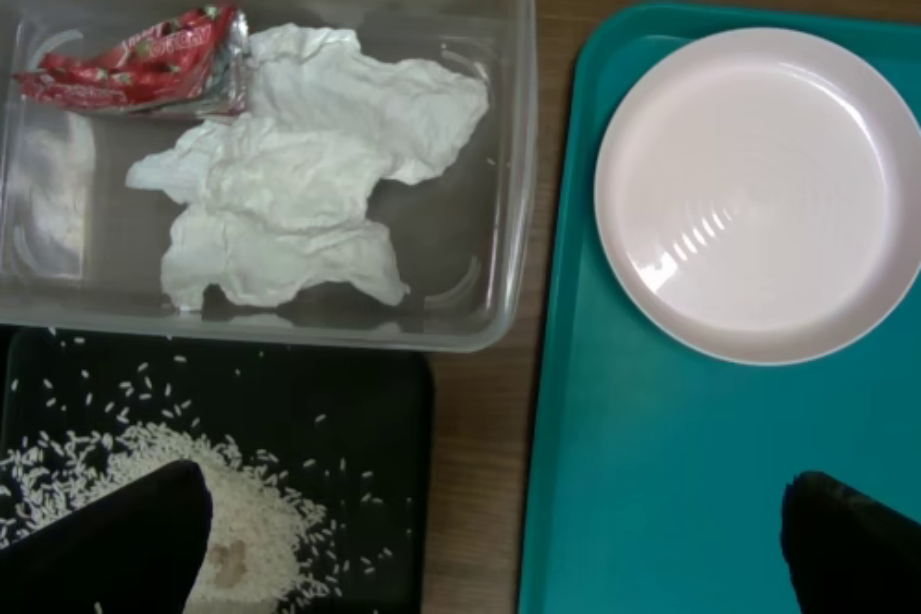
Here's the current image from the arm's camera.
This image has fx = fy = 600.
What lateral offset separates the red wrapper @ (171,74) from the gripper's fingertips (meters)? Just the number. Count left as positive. 0.175
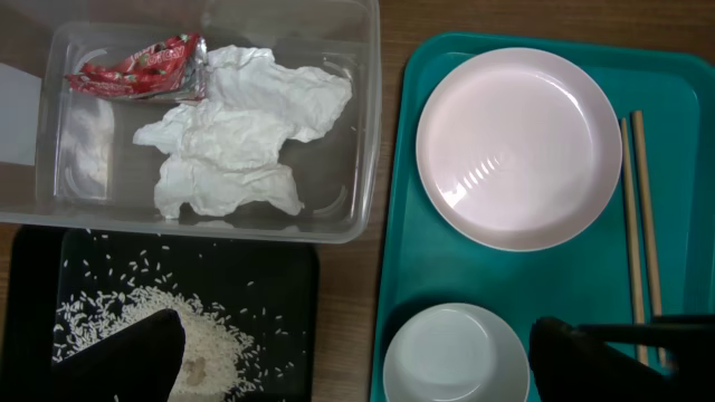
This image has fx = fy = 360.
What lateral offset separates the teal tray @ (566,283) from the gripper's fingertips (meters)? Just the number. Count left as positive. -0.200
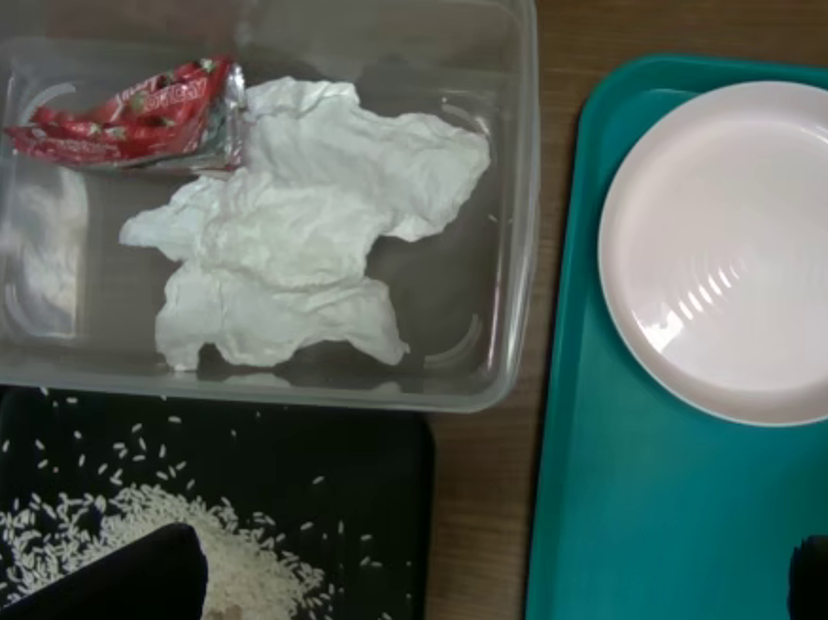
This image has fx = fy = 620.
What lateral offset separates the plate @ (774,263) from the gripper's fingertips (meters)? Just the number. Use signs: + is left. -0.155
